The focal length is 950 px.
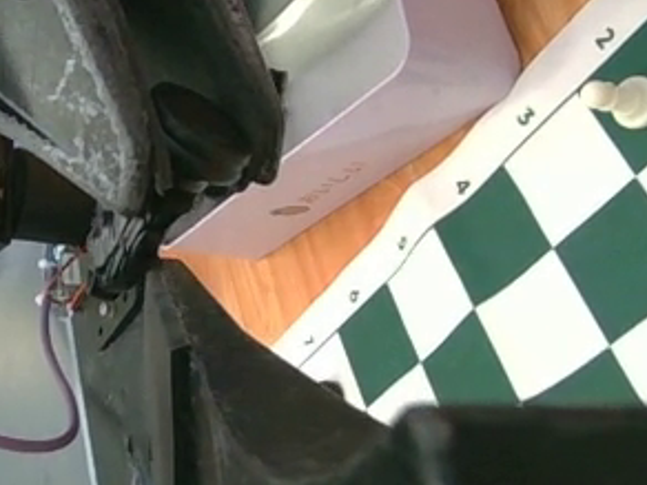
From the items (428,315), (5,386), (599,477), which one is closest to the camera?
(599,477)

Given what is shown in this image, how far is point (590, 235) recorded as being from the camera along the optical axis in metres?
0.328

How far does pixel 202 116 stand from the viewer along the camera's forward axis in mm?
141

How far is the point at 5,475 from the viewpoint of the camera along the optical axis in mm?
742

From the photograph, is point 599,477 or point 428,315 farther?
point 428,315

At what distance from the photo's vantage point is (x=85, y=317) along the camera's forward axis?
0.645 metres

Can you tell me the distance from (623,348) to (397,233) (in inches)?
4.23

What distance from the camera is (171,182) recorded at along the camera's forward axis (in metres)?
0.135

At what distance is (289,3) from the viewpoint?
475 millimetres

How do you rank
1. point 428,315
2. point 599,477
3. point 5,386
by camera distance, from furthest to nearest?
point 5,386 → point 428,315 → point 599,477

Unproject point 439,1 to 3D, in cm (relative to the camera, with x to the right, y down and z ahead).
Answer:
(3.9, -8.5, 34.5)

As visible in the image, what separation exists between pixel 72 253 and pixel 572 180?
0.433 metres

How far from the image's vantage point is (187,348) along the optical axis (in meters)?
0.099

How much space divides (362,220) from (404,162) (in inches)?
1.38

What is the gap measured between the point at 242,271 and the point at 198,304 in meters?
0.383

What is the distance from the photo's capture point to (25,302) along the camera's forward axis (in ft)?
2.444

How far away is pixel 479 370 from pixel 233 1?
0.240 m

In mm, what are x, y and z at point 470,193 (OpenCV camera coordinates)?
(51, -19, 371)

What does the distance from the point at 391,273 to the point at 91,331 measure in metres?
0.296

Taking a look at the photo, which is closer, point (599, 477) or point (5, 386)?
point (599, 477)

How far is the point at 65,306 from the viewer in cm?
67.6

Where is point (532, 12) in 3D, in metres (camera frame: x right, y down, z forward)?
(0.072, -0.082, 0.356)
